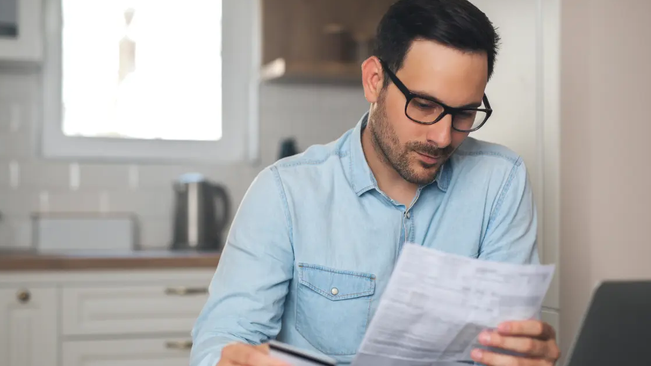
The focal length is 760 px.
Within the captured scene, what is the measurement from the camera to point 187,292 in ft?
9.35

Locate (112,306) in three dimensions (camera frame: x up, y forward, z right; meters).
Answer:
(-0.46, 2.78, -0.79)

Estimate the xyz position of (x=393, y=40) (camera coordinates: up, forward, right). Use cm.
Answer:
(26, 137, 12)

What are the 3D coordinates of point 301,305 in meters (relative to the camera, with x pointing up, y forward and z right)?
(-0.23, 1.39, -0.04)

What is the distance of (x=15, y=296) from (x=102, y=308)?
306mm

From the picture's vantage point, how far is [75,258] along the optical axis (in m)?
2.75

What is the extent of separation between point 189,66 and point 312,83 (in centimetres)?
59

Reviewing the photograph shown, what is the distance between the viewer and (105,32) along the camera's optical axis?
136 inches

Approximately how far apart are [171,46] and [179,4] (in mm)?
203

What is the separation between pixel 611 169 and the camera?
5.90 ft

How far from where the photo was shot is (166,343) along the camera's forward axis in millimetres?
2824

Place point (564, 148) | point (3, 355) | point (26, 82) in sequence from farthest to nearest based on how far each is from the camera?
1. point (26, 82)
2. point (3, 355)
3. point (564, 148)

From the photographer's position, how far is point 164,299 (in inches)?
111

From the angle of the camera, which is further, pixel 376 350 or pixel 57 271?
pixel 57 271

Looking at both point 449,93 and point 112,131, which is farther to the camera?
point 112,131

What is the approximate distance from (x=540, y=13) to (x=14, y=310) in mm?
2039

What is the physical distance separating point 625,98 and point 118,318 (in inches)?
75.2

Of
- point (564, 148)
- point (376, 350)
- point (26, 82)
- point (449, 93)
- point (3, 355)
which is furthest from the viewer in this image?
point (26, 82)

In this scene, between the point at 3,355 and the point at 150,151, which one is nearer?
the point at 3,355

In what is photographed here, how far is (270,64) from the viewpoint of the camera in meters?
3.40

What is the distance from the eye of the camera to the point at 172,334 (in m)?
2.84

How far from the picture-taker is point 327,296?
138 centimetres

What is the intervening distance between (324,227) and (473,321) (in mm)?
553
